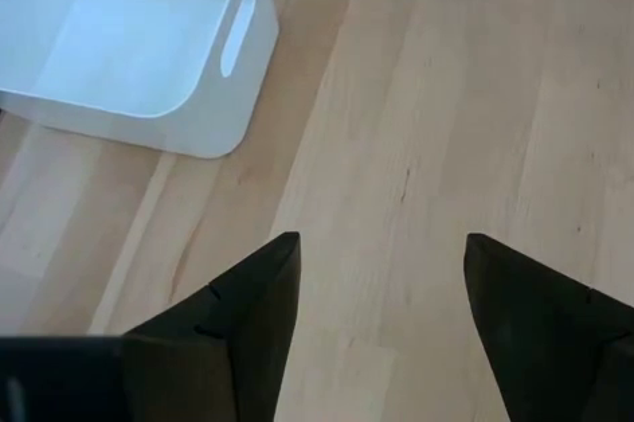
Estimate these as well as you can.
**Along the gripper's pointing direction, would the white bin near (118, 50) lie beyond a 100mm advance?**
yes

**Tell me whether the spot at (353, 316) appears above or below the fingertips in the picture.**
In the picture, the spot at (353, 316) is below the fingertips.

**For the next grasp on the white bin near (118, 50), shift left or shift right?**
Left, no doubt.

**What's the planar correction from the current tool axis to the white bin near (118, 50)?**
You'd move 183mm left and 39mm up.

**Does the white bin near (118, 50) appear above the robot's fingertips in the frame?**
Yes.

